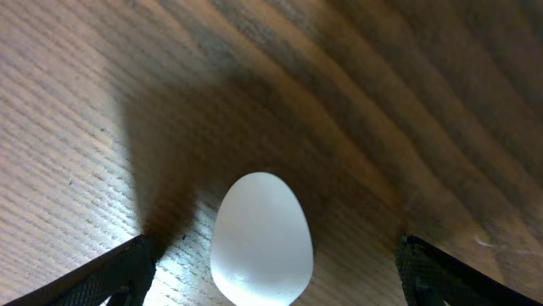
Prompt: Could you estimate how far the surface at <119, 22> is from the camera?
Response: 7.3 cm

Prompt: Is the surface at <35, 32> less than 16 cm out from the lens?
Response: yes

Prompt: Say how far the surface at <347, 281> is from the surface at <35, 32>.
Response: 12.6 cm

